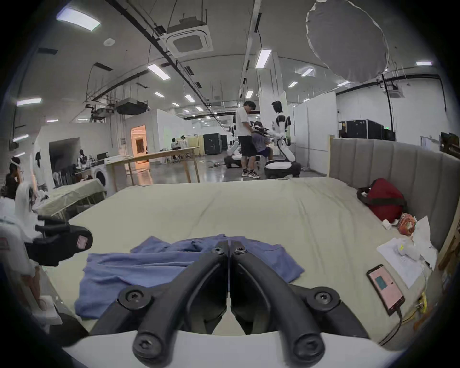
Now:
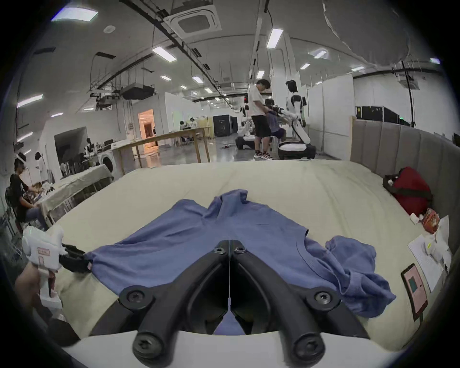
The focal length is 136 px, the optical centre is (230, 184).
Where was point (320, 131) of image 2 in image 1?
[305, 148]
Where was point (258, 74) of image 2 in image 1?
[247, 93]
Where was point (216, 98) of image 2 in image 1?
[207, 116]
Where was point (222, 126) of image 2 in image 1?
[212, 145]
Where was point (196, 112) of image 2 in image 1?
[187, 129]
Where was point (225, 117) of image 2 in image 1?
[215, 135]
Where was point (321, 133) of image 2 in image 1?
[306, 150]
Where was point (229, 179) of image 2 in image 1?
[214, 198]
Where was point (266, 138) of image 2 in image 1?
[253, 157]
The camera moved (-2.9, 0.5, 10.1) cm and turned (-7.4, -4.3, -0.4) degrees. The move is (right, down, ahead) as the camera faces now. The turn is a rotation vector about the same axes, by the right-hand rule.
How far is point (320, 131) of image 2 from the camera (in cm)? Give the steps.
In image 1: (305, 148)
Lens distortion: too large to triangulate
Depth by eye: about 269.3 cm
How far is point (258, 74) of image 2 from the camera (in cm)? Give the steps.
In image 1: (247, 93)
Lens distortion: too large to triangulate
Depth by eye: about 522.7 cm
